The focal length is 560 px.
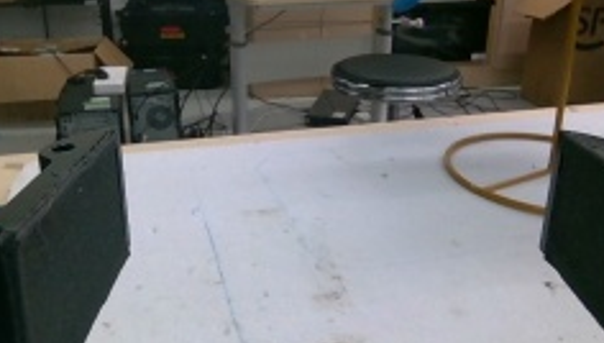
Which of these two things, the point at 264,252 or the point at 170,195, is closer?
the point at 264,252

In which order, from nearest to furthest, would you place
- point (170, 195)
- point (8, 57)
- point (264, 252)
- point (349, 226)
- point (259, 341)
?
point (259, 341) < point (264, 252) < point (349, 226) < point (170, 195) < point (8, 57)

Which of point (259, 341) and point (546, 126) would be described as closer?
point (259, 341)

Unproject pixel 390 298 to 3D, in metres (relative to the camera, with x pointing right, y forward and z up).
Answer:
(0.044, 0.287, -0.063)

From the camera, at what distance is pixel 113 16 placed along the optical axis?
303.2cm

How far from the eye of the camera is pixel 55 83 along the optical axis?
7.820ft

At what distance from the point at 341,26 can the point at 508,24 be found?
96.3 cm

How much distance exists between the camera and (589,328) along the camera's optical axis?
0.270 meters

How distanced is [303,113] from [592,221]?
250.4cm

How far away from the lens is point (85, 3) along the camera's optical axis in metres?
2.950

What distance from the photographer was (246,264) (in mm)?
309

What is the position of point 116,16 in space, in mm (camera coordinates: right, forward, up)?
(-1044, 3016, 871)

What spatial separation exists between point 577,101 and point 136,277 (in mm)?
2714

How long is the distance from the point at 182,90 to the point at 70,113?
150.5 centimetres

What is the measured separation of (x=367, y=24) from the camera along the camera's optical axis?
256.5cm

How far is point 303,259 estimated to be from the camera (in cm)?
31.6

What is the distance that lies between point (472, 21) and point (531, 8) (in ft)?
0.987

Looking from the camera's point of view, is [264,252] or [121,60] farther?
[121,60]

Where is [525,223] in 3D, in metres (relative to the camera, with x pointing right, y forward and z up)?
(0.141, 0.358, -0.033)

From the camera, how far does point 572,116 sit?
56.7 centimetres

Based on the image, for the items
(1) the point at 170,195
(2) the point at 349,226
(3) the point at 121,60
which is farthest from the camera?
(3) the point at 121,60

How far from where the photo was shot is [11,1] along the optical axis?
2.692 metres

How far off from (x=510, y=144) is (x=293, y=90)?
2.424 m
